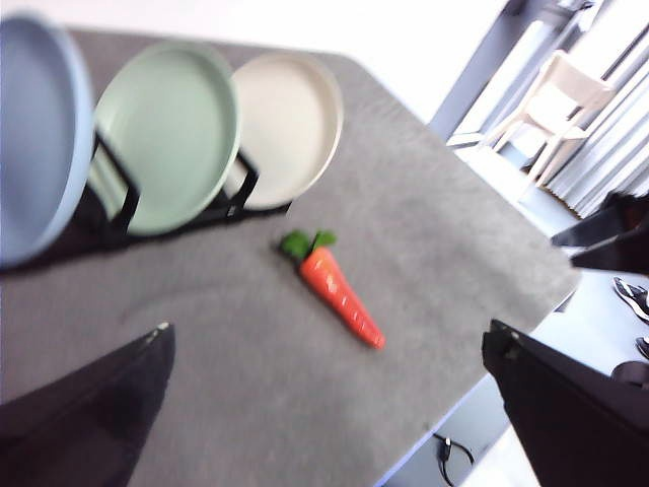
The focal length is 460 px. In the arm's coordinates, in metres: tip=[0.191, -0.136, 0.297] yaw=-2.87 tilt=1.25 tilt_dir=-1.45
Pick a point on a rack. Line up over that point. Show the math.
Rack: pixel (114, 229)
Going straight down, the gripper lands: below the image
Gap right in the image ≈ -0.127 m
Gap up in the image ≈ 0.282 m
Image right, in the arm's axes = (cos(yaw), sin(yaw)) = (cos(-2.87), sin(-2.87)) = (-0.963, -0.268)
Image up, in the arm's axes = (-sin(yaw), cos(yaw)) = (0.268, -0.963)
Move = gap right × image right + gap up × image up = -0.127 × (-0.963, -0.268) + 0.282 × (0.268, -0.963) = (0.198, -0.238) m
Target = tip + move = (0.191, -0.136) + (0.198, -0.238) = (0.389, -0.374) m
Length of the move = √(0.198² + (-0.238)²) = 0.310 m
Already lined up (within 0.02 m)? 0.310 ≥ 0.02, so no
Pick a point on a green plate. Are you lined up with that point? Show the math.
Green plate: pixel (167, 133)
Going straight down, the gripper lands: below the image
Gap right in the image ≈ -0.111 m
Gap up in the image ≈ 0.380 m
Image right, in the arm's axes = (cos(yaw), sin(yaw)) = (cos(-2.87), sin(-2.87)) = (-0.963, -0.268)
Image up, in the arm's axes = (-sin(yaw), cos(yaw)) = (0.268, -0.963)
Move = gap right × image right + gap up × image up = -0.111 × (-0.963, -0.268) + 0.380 × (0.268, -0.963) = (0.209, -0.336) m
Target = tip + move = (0.191, -0.136) + (0.209, -0.336) = (0.400, -0.472) m
Length of the move = √(0.209² + (-0.336)²) = 0.396 m
Lined up (within 0.02 m)? 0.396 ≥ 0.02, so no
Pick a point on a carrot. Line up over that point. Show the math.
Carrot: pixel (340, 288)
Going straight down, the gripper lands: below the image
Gap right in the image ≈ 0.127 m
Gap up in the image ≈ 0.301 m
Image right, in the arm's axes = (cos(yaw), sin(yaw)) = (cos(-2.87), sin(-2.87)) = (-0.963, -0.268)
Image up, in the arm's axes = (-sin(yaw), cos(yaw)) = (0.268, -0.963)
Move = gap right × image right + gap up × image up = 0.127 × (-0.963, -0.268) + 0.301 × (0.268, -0.963) = (-0.042, -0.324) m
Target = tip + move = (0.191, -0.136) + (-0.042, -0.324) = (0.149, -0.460) m
Length of the move = √((-0.042)² + (-0.324)²) = 0.327 m
Already lined up (within 0.02 m)? 0.327 ≥ 0.02, so no
